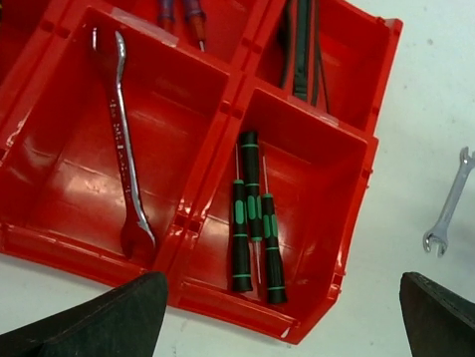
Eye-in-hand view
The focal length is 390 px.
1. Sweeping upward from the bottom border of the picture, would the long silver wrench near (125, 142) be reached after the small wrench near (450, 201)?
Yes
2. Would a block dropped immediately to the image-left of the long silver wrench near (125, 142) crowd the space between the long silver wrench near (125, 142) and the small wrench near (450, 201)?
No
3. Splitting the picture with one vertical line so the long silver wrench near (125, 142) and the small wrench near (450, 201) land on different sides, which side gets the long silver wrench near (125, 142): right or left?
Left
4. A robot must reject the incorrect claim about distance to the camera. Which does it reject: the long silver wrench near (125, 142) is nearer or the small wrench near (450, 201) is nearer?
The small wrench is nearer
